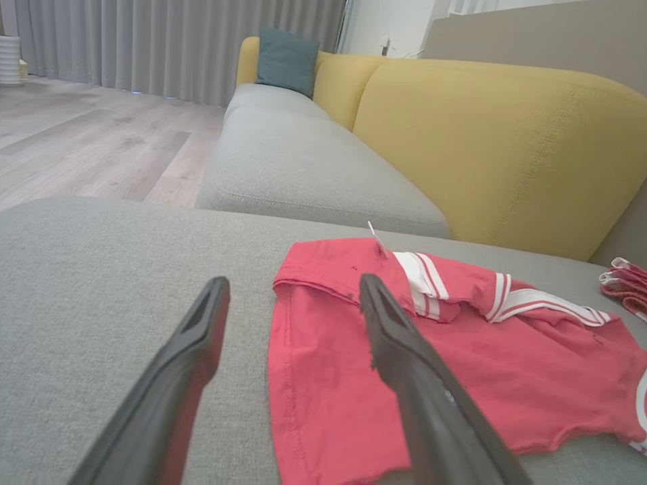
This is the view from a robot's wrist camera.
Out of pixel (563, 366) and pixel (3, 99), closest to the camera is pixel (563, 366).
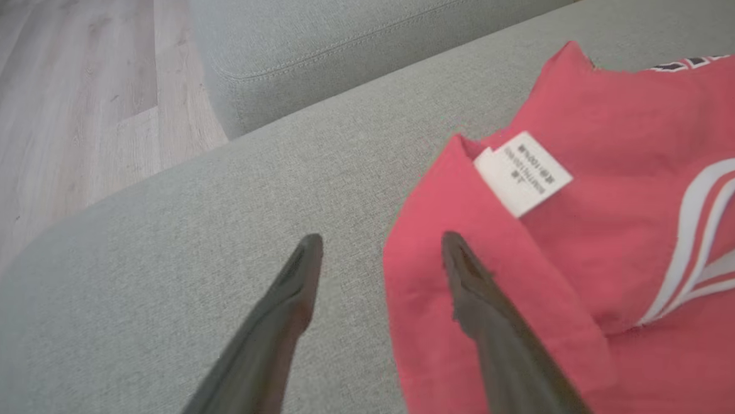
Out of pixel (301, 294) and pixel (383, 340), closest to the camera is pixel (301, 294).
